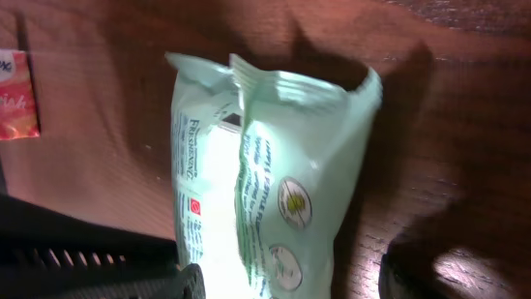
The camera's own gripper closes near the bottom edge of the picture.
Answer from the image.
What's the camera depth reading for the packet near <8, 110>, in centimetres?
Its depth is about 26.1 centimeters.

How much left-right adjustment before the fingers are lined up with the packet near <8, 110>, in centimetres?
Estimate: 23.4 centimeters left.

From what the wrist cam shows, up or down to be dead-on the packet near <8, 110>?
Should be up.

